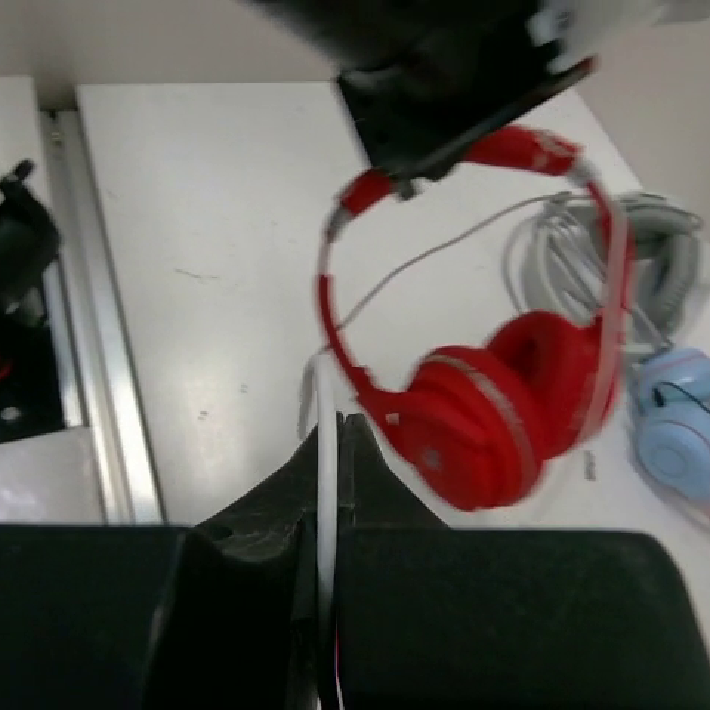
Do you agree or disagree: the gripper isn't to the left of the red earcup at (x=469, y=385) in the wrist camera image.
Answer:
disagree
Which vertical line of a 3x3 composition grid lies closer to the red headphones: left or right?
Answer:
right
In standard image coordinates, is the x value of the red earcup greater than half the image width?
Answer:
yes
